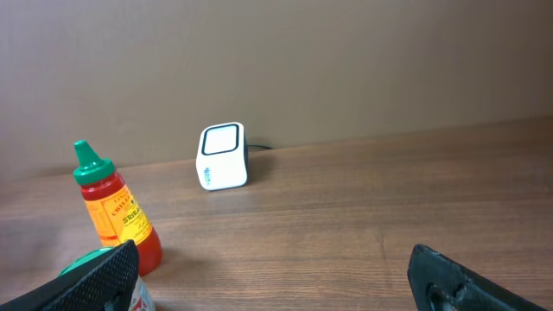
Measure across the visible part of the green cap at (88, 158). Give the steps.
Real span: about 4.7 cm
Endpoints: (79, 140), (99, 180)
Span in the image = sqrt((99 - 79)^2 + (180 - 140)^2) = 45 px
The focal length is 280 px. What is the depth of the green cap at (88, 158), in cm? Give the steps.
Depth = focal length * real span / span in the image = 280 * 4.7 / 45 = 29.2 cm
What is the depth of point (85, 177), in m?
0.298
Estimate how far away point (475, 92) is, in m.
0.548
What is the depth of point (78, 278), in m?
0.067
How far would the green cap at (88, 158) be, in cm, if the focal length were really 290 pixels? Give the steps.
Depth = focal length * real span / span in the image = 290 * 4.7 / 45 = 30.3 cm
